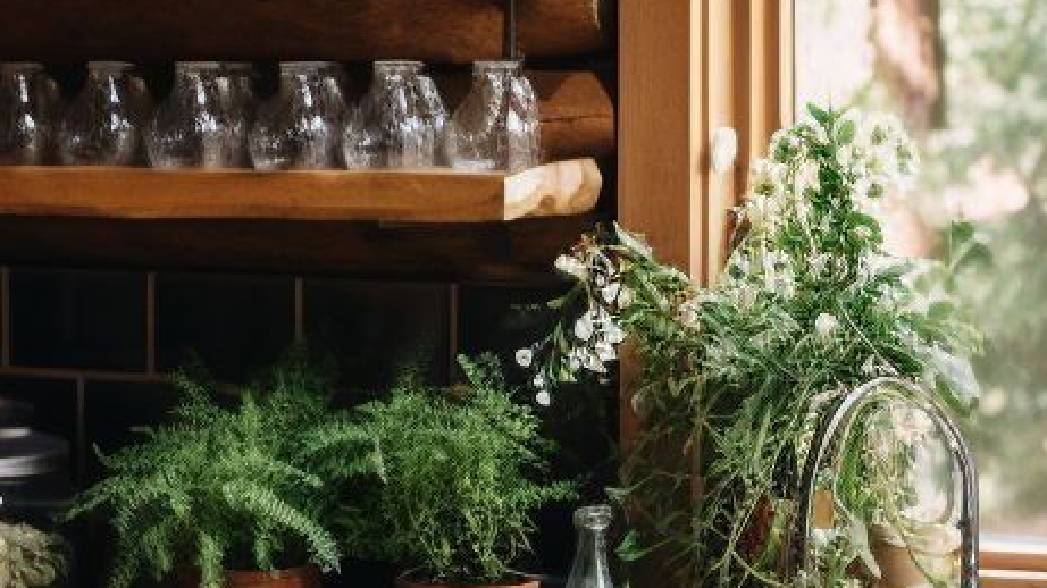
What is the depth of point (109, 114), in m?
3.50
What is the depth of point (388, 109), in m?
3.34
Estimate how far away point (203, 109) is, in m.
3.43
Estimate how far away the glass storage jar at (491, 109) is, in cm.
333.6
